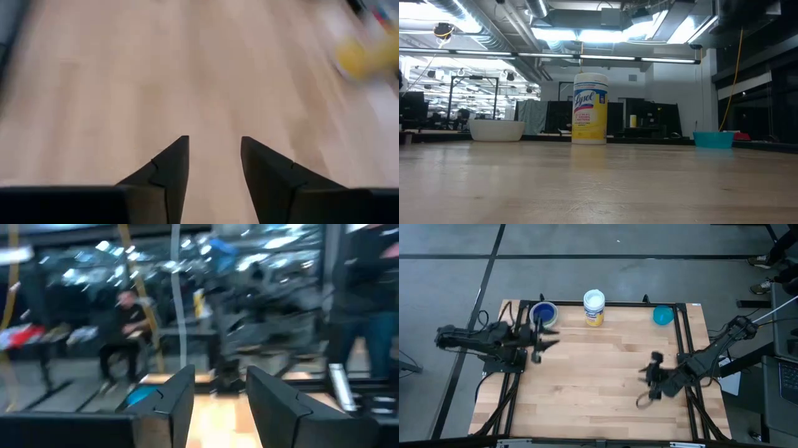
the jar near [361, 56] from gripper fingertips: 40 cm
